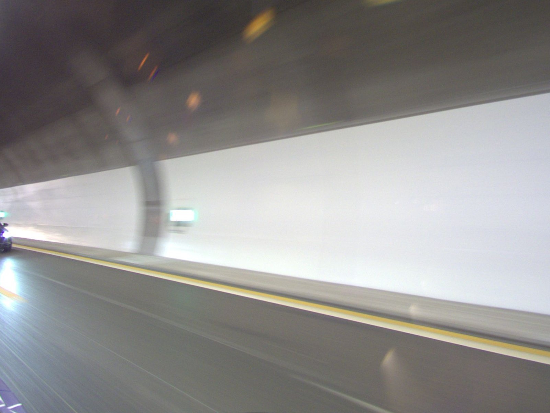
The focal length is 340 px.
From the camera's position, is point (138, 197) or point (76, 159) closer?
point (138, 197)

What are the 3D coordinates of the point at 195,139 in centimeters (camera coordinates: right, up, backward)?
(-222, 181, -938)

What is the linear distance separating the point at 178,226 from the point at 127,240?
120 inches

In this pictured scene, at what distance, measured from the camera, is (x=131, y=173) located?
1192cm

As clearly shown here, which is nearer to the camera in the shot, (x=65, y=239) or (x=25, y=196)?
(x=65, y=239)

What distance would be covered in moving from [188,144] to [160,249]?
3.46 m

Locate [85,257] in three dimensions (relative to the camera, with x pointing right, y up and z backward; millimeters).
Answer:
(-6154, -1600, -10805)

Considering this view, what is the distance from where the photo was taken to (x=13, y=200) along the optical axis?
828 inches

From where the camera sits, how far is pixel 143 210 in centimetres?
1178

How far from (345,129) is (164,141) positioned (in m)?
5.88

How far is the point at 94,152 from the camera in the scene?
12.9m

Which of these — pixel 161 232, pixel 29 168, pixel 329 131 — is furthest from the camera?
pixel 29 168

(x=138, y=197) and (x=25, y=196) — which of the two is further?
(x=25, y=196)

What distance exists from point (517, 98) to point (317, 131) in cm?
332

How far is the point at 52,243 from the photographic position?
16.0 m

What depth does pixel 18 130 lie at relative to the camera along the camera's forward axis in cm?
1528

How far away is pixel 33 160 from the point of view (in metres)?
16.6

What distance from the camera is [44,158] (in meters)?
15.8

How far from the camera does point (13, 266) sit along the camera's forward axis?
9.16 metres

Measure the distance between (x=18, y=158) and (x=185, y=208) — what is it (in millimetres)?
13309

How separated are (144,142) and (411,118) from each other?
8106 mm

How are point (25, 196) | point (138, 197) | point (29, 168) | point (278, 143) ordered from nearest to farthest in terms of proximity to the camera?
point (278, 143) < point (138, 197) < point (29, 168) < point (25, 196)

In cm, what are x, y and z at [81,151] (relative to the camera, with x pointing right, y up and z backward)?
(-778, 216, -1340)
